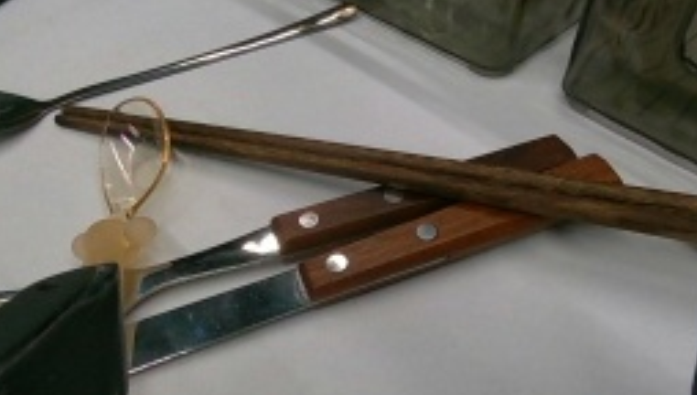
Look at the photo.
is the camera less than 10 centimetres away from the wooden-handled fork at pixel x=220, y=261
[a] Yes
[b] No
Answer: b
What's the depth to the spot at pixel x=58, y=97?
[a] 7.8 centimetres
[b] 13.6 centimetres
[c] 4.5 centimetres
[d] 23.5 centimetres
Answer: d
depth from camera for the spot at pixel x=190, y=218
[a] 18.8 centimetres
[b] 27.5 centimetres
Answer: a
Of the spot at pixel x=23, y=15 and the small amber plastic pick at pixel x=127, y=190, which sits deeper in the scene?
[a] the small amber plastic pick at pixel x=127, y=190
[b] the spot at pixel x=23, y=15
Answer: b
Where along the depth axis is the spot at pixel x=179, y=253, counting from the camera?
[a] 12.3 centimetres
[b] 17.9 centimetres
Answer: b
